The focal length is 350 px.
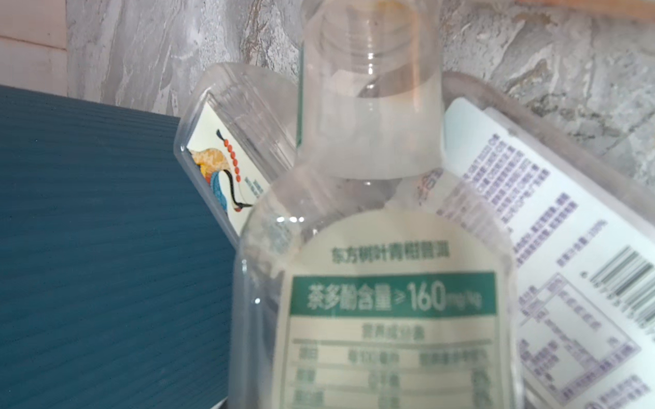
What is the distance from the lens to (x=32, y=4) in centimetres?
44.0

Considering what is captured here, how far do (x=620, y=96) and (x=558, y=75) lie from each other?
0.021m

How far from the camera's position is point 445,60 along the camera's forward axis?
0.149 m

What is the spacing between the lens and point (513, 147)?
0.321 feet

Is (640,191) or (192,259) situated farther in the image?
(192,259)

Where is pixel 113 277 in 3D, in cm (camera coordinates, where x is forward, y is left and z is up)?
(15.5, 8.6, -2.8)

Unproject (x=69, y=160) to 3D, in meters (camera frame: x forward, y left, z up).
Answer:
(0.162, 0.108, 0.018)

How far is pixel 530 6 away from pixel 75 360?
21.3 centimetres

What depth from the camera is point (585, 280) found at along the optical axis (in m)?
0.089

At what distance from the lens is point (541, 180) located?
94 mm

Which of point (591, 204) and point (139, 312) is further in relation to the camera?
point (139, 312)

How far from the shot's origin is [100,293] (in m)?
0.150

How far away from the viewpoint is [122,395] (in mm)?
159

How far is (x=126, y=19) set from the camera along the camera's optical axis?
33.5cm

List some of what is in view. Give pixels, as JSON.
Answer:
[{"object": "square clear bottle", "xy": [372, 286]}]

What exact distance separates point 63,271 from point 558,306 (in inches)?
6.73

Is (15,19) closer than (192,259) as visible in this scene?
No

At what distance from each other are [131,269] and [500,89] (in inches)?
6.72
